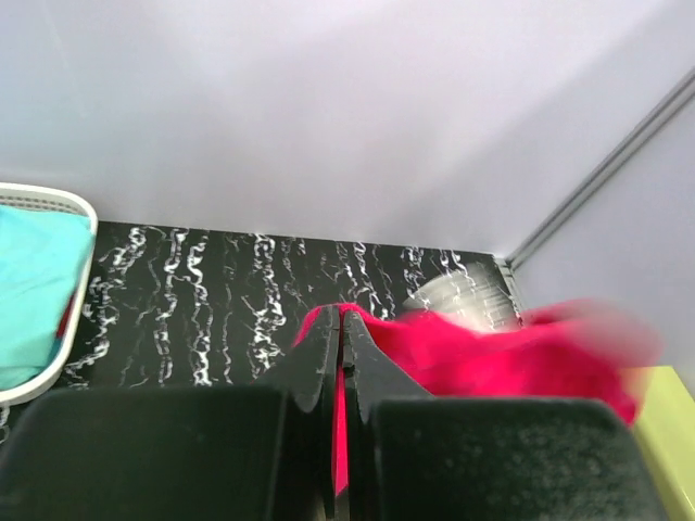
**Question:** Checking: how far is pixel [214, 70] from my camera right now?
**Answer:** That's 58.6cm.

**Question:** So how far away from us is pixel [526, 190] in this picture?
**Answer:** About 91.5cm.

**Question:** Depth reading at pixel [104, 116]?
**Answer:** Estimated at 61.4cm.

